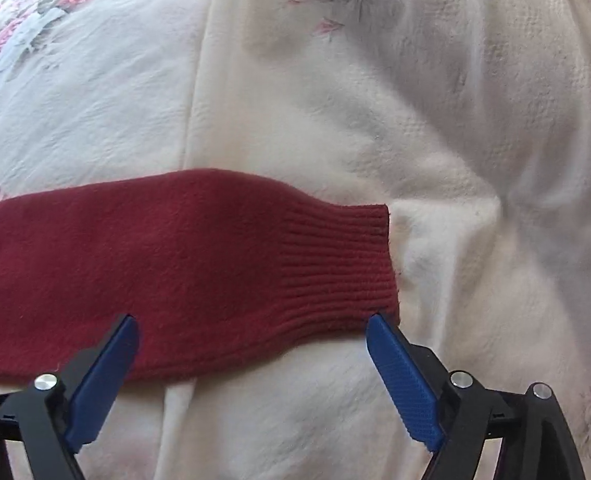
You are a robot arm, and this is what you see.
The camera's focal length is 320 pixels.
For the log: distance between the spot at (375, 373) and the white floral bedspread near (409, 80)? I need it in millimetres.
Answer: 196 millimetres
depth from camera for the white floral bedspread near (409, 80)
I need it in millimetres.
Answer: 204 millimetres
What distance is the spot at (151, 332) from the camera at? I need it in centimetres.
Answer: 14.7 centimetres
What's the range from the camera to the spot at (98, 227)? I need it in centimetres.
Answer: 16.8 centimetres
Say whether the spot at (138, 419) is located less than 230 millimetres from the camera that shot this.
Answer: yes
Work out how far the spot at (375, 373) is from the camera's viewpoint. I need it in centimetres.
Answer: 14.9 centimetres
